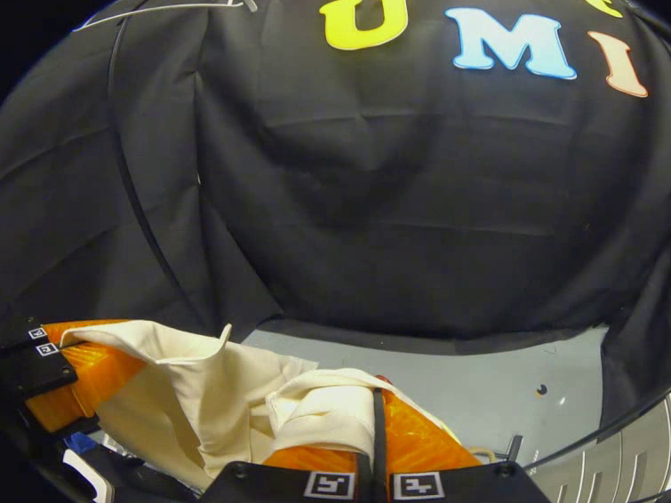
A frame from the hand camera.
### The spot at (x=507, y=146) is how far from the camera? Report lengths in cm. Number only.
55.9

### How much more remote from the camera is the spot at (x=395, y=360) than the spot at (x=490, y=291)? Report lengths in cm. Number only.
12.5

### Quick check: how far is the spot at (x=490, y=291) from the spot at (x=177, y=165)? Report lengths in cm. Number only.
110.9

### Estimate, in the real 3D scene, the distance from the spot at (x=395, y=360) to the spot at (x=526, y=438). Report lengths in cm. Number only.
54.9

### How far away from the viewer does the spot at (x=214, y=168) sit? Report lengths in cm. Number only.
87.1

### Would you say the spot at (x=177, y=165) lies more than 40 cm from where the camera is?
yes

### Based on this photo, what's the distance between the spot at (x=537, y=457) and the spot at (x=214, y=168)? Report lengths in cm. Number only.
142.3

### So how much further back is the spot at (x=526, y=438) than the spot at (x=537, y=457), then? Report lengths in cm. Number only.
7.2

